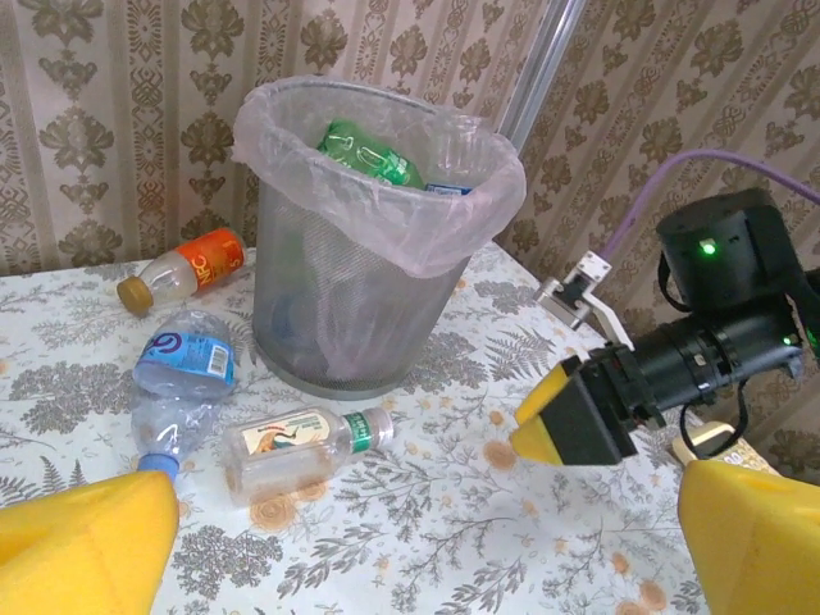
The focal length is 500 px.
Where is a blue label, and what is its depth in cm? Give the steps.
Location: (188, 352)
Opposite edges: (147, 343), (232, 364)
Apparent span = √((232 − 147)² + (364 − 343)²) = 88 px
Actual span ≈ 8.4 cm
Distance = focal length × actual span ÷ apparent span = 500 × 8.4 ÷ 88 = 47.7 cm
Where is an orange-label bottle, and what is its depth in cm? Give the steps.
Location: (214, 255)
Opposite edges: (193, 266), (240, 242)
Apparent span = √((240 − 193)² + (266 − 242)²) = 53 px
Actual span ≈ 7.0 cm
Distance = focal length × actual span ÷ apparent span = 500 × 7.0 ÷ 53 = 66.0 cm
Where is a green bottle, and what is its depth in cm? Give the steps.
Location: (346, 141)
Opposite edges: (325, 132), (421, 180)
Apparent span = √((421 − 325)² + (180 − 132)²) = 107 px
Actual span ≈ 12.2 cm
Distance = focal length × actual span ÷ apparent span = 500 × 12.2 ÷ 107 = 57.0 cm
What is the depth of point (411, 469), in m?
0.53
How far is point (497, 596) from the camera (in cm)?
45.3
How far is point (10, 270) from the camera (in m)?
0.58
